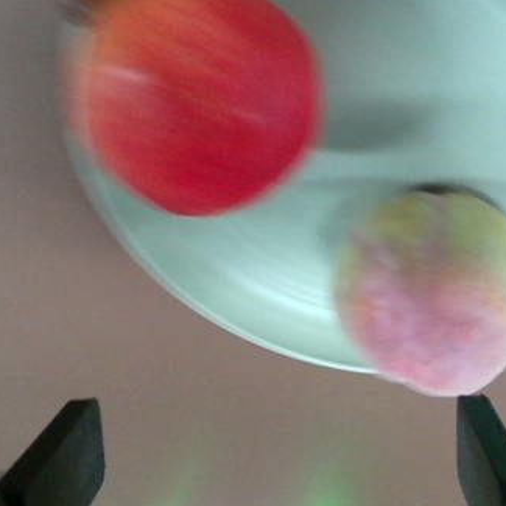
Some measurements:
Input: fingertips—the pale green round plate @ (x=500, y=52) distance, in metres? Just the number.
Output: 0.134
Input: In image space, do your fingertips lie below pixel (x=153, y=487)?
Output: no
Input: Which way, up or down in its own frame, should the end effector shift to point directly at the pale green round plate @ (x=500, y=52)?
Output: up
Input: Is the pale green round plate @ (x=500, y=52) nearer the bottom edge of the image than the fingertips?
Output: no
